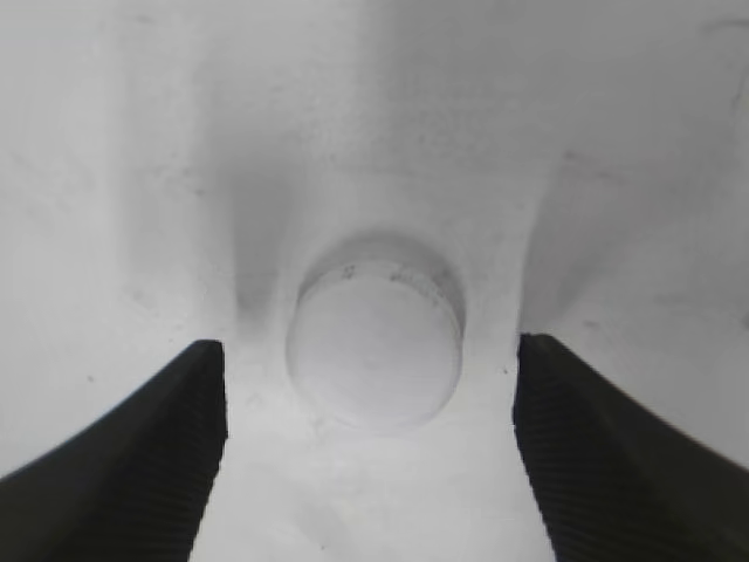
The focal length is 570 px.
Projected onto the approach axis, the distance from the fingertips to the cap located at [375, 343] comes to 0.8 cm.
